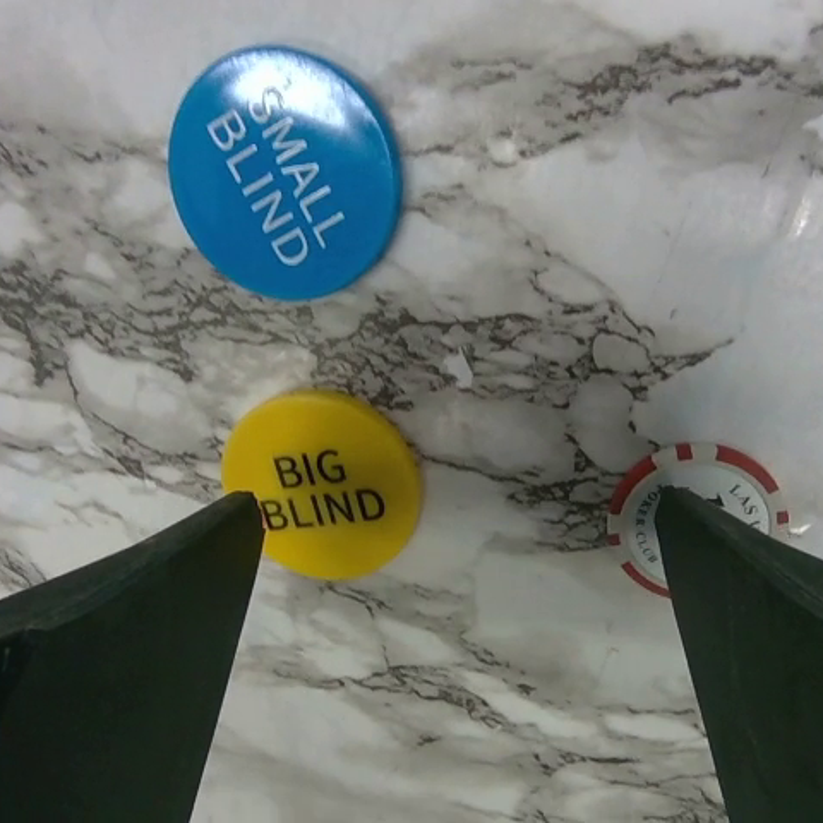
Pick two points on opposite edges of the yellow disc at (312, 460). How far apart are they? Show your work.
Real size ≈ 4.9 cm
Opposite edges: (272, 398), (381, 566)
Apparent size = √((381 − 272)² + (566 − 398)²) = 200 px
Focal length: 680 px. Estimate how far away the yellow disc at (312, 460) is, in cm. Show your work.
Distance = focal length × real size ÷ apparent size = 680 × 4.9 ÷ 200 = 16.7 cm
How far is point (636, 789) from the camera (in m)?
0.187
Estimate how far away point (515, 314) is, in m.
0.145
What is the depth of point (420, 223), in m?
0.142
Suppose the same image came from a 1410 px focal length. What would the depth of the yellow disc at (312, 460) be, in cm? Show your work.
Distance = focal length × real size ÷ apparent size = 1410 × 4.9 ÷ 200 = 34.5 cm
